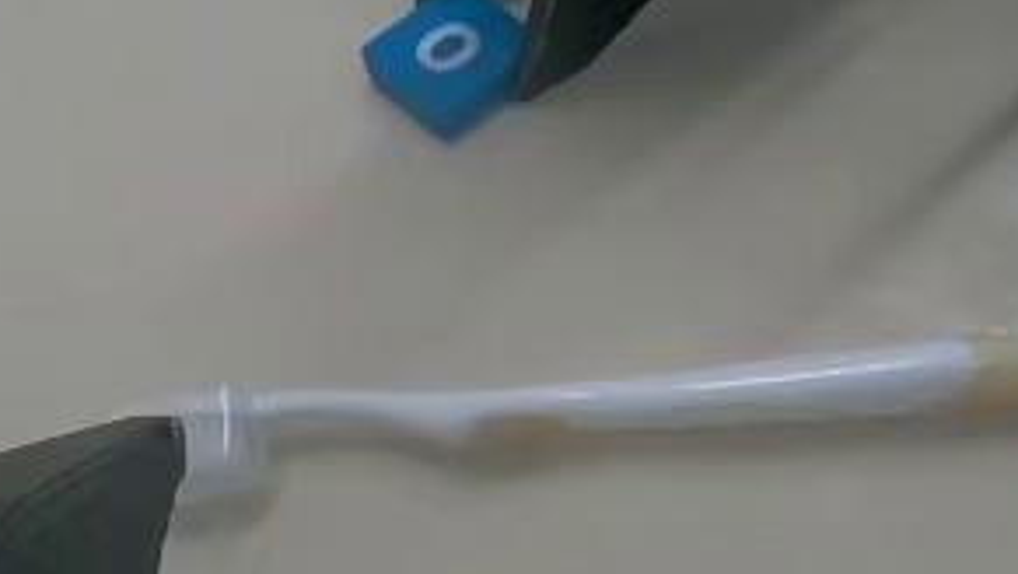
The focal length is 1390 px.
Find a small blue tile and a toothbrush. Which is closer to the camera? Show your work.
Small blue tile: pixel (446, 64), depth ≈ 32.1 cm
Toothbrush: pixel (974, 372), depth ≈ 25.3 cm
Depths: 25.3 < 32.1
Closer to the camera: toothbrush
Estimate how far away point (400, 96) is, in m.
0.321
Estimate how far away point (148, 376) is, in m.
0.296
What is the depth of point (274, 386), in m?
0.286
